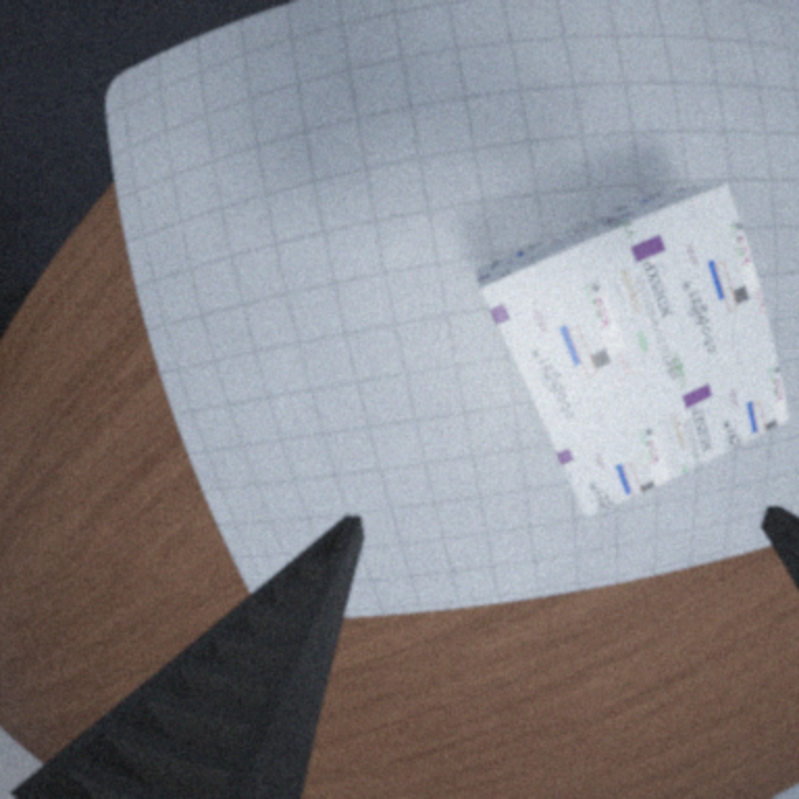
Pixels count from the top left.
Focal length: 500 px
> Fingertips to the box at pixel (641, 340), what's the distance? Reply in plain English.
The gap from the gripper tips to the box is around 129 millimetres.
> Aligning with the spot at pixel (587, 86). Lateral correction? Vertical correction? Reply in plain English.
Before approaching the spot at pixel (587, 86), the arm must first move 38 millimetres to the right and 141 millimetres up.
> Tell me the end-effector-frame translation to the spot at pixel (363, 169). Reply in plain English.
Seen from the gripper's frame, the fingertips reach the spot at pixel (363, 169) by moving 86 millimetres to the left, 91 millimetres up and 191 millimetres forward.
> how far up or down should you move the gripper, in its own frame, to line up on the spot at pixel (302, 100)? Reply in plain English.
The TCP, moving up or down in the tool frame to center on the spot at pixel (302, 100), needs to go 135 millimetres up.
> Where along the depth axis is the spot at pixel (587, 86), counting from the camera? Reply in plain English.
The spot at pixel (587, 86) sits 235 millimetres from the camera.
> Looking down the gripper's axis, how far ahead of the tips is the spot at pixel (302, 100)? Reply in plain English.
The spot at pixel (302, 100) lies ahead of the gripper tips, along the gripper axis, by 190 millimetres.
